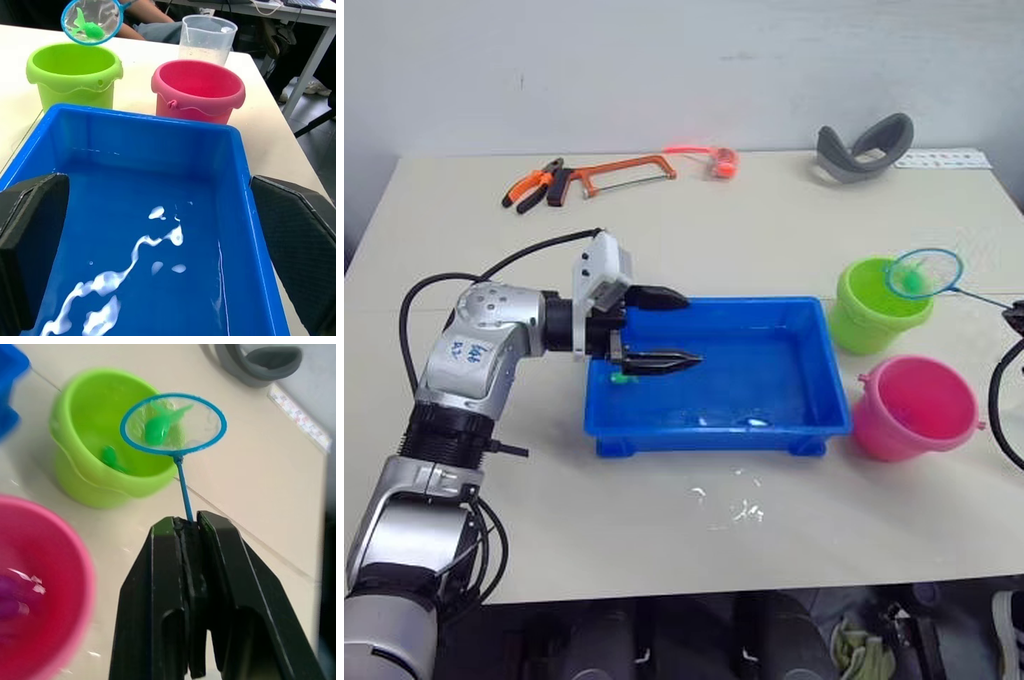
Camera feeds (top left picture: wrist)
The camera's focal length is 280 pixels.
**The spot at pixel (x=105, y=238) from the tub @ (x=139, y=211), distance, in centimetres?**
roughly 4.3 centimetres

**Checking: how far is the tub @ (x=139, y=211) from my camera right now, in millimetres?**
261 millimetres, roughly.

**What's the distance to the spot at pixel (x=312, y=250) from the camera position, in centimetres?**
Its depth is about 6.9 centimetres.

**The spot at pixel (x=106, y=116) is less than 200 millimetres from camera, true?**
Nope.

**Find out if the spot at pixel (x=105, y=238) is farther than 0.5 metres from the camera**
Nope.

